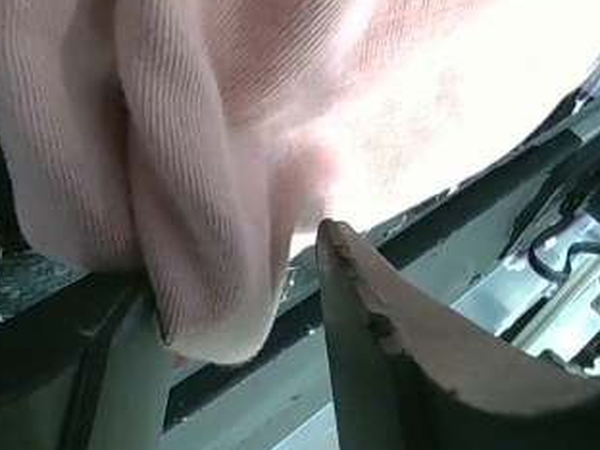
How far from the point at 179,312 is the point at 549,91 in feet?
0.320

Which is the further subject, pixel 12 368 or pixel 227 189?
pixel 227 189

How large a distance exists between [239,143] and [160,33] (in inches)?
1.18

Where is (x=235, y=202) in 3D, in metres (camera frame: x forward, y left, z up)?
(0.109, 0.009, 0.003)

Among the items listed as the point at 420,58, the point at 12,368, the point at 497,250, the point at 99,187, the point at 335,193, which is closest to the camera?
the point at 12,368

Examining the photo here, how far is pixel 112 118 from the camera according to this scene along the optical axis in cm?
9.6

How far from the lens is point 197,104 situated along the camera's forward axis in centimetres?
9.3

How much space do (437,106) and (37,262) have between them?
0.079m

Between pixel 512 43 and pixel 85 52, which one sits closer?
pixel 85 52

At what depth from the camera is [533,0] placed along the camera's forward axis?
0.131 metres

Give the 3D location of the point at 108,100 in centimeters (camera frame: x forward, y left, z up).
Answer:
(9.3, 2.4, 1.6)

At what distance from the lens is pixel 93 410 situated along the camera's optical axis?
9.5 cm

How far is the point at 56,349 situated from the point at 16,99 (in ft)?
0.094

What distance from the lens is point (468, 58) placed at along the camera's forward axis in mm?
135

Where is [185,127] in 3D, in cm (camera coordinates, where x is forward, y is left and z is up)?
(9.5, 1.5, 1.2)

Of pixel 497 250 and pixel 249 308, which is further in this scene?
pixel 497 250

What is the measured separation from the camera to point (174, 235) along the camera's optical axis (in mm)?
110

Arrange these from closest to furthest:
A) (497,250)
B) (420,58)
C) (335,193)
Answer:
(420,58) < (335,193) < (497,250)

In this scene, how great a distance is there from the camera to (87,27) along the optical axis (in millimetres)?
82

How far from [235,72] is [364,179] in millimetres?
56

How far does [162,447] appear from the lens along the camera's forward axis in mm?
256

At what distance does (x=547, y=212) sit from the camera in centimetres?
45.6
